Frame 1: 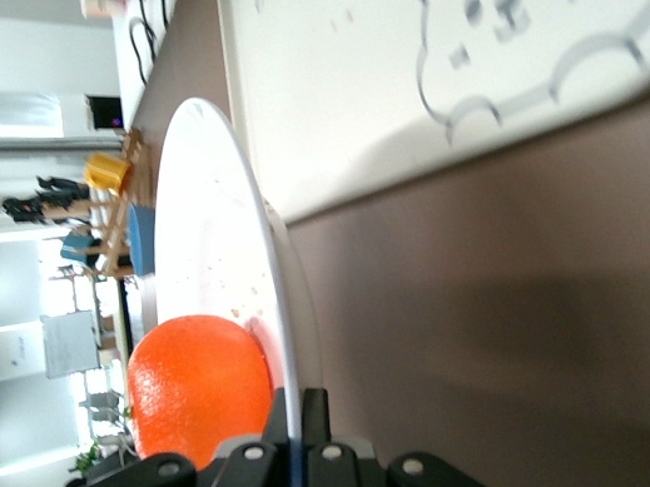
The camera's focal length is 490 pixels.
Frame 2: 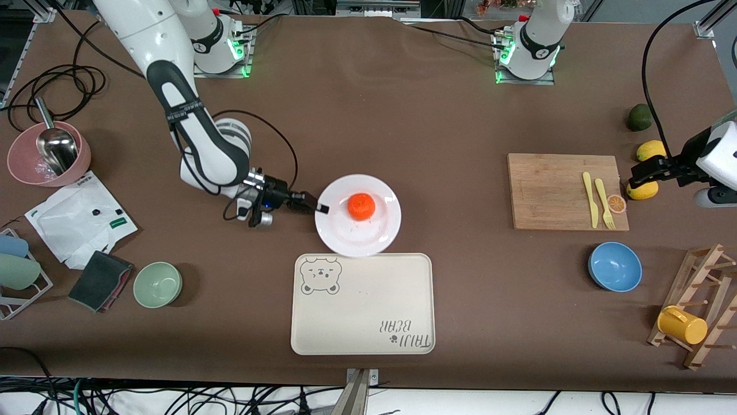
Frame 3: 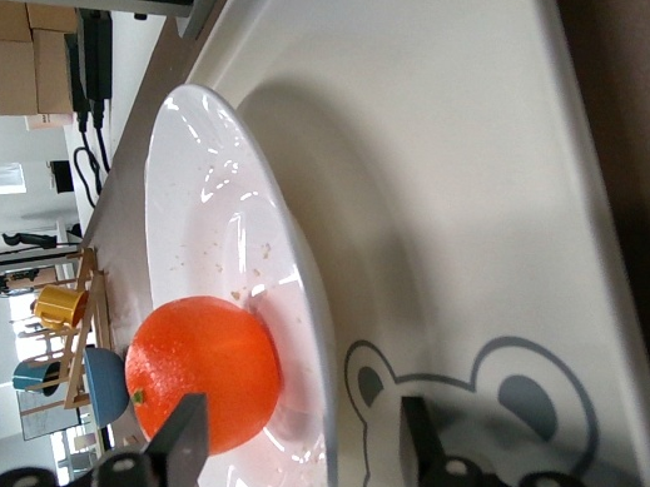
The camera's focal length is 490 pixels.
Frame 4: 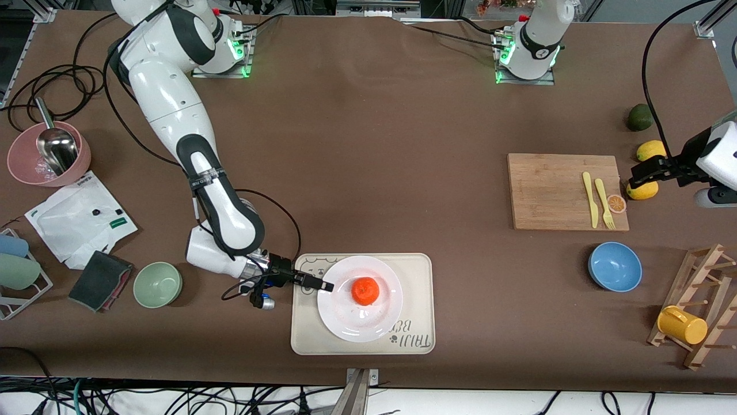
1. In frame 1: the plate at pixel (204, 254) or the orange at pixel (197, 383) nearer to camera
the orange
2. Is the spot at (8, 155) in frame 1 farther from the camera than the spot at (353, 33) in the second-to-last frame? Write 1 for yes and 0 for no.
1
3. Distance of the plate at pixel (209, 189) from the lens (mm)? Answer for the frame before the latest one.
260 mm
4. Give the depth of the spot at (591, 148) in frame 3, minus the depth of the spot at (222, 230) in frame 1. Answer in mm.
-161 mm
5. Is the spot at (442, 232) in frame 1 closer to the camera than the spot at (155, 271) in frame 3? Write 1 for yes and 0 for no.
1
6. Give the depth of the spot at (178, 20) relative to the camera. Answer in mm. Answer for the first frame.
660 mm
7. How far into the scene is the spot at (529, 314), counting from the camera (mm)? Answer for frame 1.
196 mm
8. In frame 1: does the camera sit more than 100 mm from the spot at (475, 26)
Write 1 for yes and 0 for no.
1
